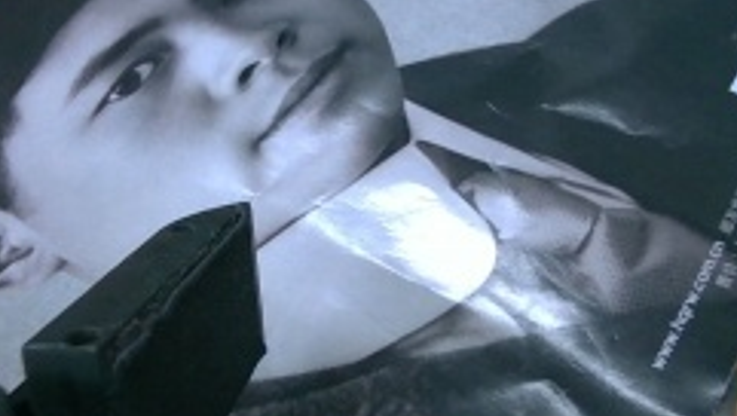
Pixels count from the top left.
distance from the surface at (313, 399) to the surface at (717, 255) - 6.5 centimeters.
the surface at (377, 185) camera distance - 12.4 centimeters.
the surface at (591, 310) z distance from camera - 10.0 centimeters.
front-most of the surface at (181, 44), the surface at (313, 399) - The surface at (313, 399).
larger camera distance the surface at (267, 4) or the surface at (619, 62) - The surface at (267, 4).
depth reading for the surface at (717, 255) - 9.8 centimeters.
dist the surface at (619, 62) to the surface at (267, 4) - 8.0 centimeters.
